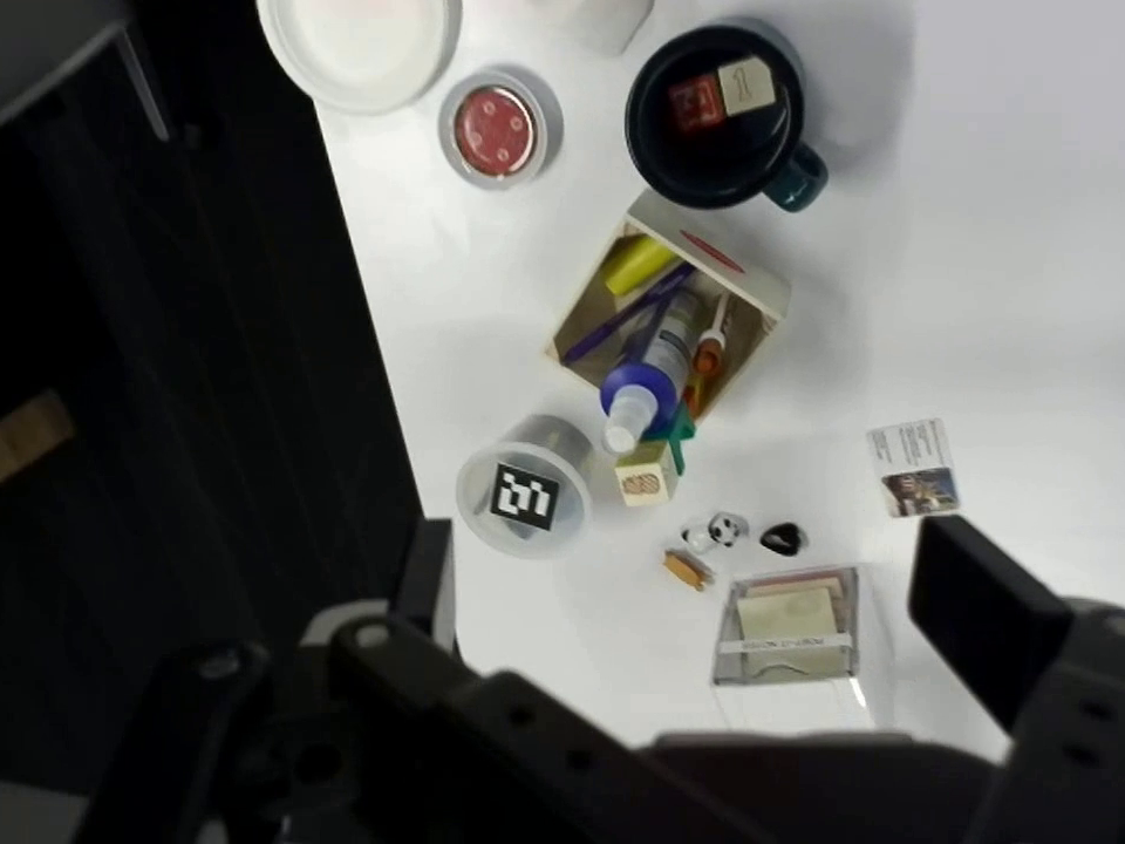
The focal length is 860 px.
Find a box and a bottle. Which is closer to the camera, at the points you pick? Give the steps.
Box: pixel (676, 226), depth ≈ 59.8 cm
Bottle: pixel (645, 379), depth ≈ 54.2 cm
Comparison: 54.2 < 59.8
Answer: bottle
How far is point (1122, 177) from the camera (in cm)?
52.3
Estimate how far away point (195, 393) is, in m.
1.948
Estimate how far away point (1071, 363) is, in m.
0.588
